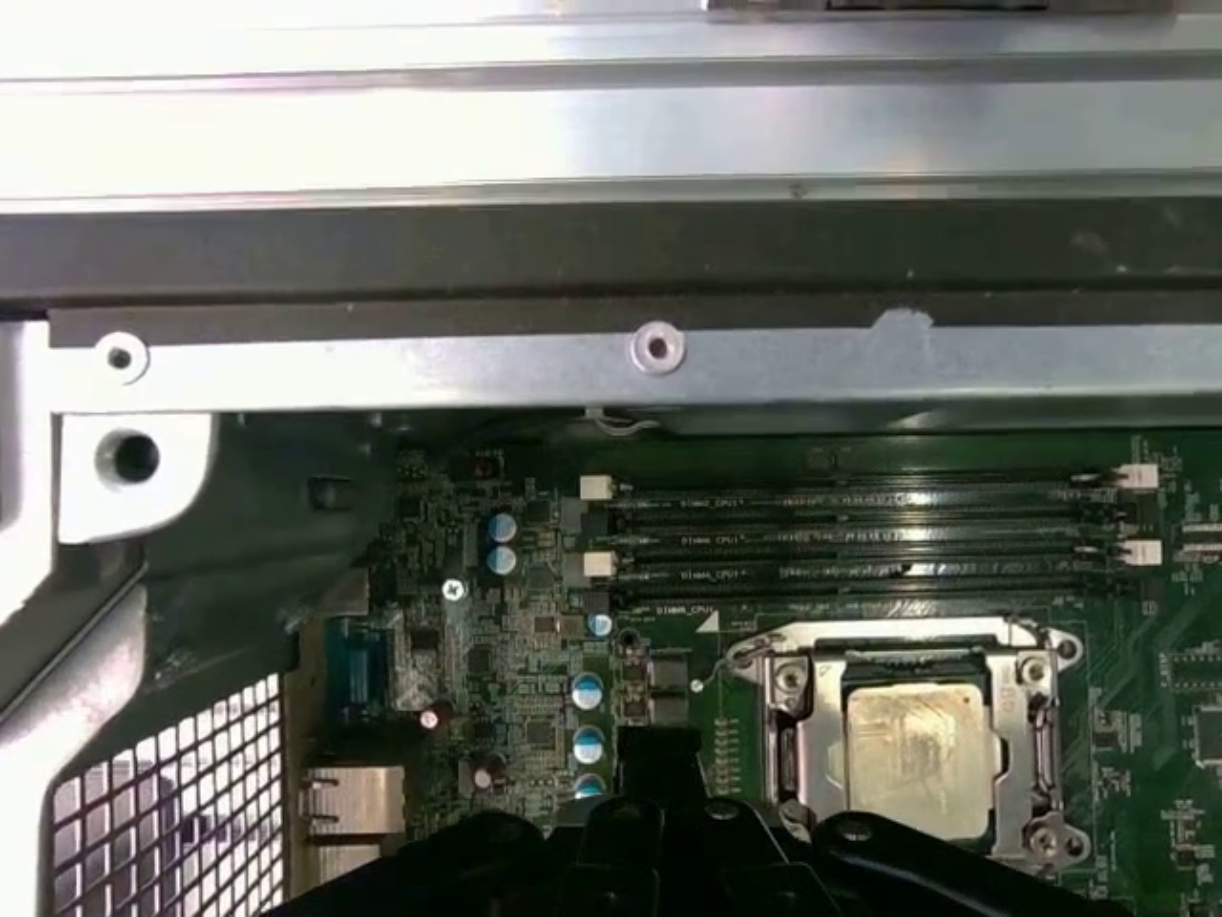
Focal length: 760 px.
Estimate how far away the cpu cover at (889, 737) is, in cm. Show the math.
True size: about 8.3 cm
Edges: (763, 729), (1058, 748)
Apparent size = sqrt((1058 - 763)^2 + (748 - 729)^2) = 296 px
Distance = focal length * true size / apparent size = 760 * 8.3 / 296 = 21.3 cm
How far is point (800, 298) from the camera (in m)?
0.071
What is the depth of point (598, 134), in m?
0.248
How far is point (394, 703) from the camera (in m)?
0.213
